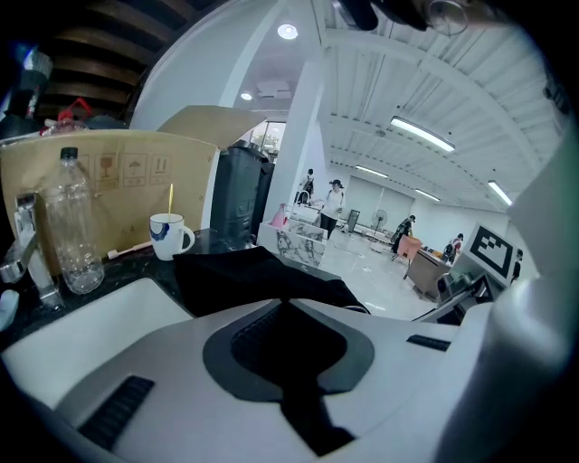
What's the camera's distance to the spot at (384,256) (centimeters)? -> 348.6 cm
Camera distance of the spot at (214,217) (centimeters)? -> 89.8 cm
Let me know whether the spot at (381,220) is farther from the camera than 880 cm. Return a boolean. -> false
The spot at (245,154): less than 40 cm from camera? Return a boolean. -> false
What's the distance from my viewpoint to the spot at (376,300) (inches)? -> 66.6 in
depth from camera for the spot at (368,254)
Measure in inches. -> 132.1 in
